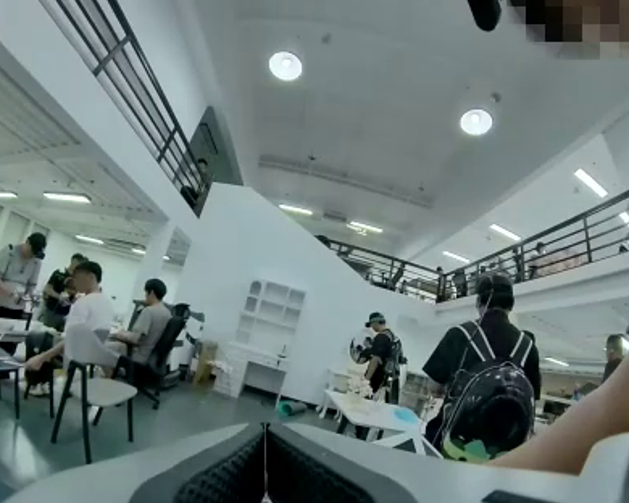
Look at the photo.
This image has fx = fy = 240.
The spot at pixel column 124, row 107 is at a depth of 2.4 meters.
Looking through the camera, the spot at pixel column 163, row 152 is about 3.3 meters away.
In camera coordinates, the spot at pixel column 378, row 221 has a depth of 9.2 meters.
